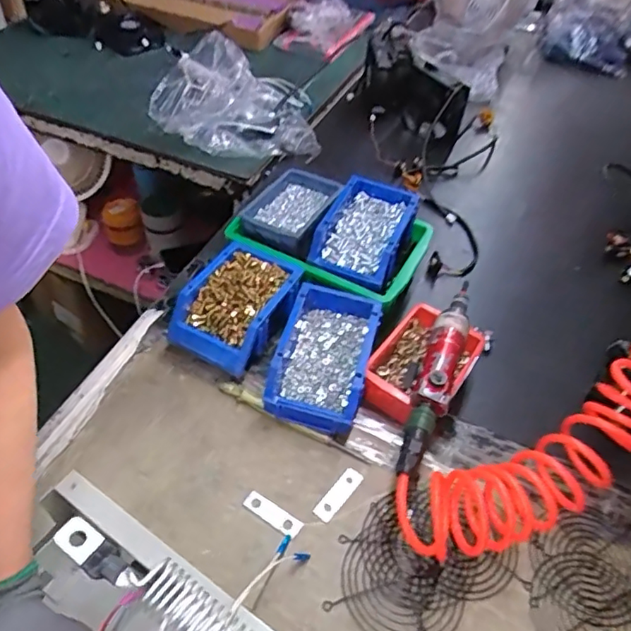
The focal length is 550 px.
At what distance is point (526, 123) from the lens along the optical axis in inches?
47.70

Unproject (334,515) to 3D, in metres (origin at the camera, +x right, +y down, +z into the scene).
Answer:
(0.019, 0.204, 0.556)

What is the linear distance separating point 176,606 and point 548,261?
773mm

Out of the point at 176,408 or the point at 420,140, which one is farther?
the point at 420,140

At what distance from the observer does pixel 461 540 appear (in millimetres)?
522

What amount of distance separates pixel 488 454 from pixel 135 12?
1198 mm

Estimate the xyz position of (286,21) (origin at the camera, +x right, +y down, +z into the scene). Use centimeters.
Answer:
(-7.0, -70.1, 130.3)

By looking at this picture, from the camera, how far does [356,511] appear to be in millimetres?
561

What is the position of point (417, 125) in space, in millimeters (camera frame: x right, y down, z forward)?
(201, -375, 1077)

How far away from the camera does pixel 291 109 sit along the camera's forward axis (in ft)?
3.380

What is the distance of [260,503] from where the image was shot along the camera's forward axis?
1.819ft

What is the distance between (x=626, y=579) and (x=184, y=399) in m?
0.494

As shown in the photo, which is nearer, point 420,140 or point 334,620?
point 334,620

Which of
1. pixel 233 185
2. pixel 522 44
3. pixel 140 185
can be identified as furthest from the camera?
pixel 522 44

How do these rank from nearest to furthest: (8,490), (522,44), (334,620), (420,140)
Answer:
(8,490)
(334,620)
(420,140)
(522,44)

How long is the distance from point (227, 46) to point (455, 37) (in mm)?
584

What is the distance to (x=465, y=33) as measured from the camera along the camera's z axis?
4.055 feet

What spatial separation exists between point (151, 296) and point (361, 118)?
60.0cm

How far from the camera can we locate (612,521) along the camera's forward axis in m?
0.573

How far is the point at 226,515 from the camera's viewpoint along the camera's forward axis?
0.545 meters

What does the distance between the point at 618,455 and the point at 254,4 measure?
1362mm

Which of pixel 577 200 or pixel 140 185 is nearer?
pixel 577 200

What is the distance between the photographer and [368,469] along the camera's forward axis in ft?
1.937
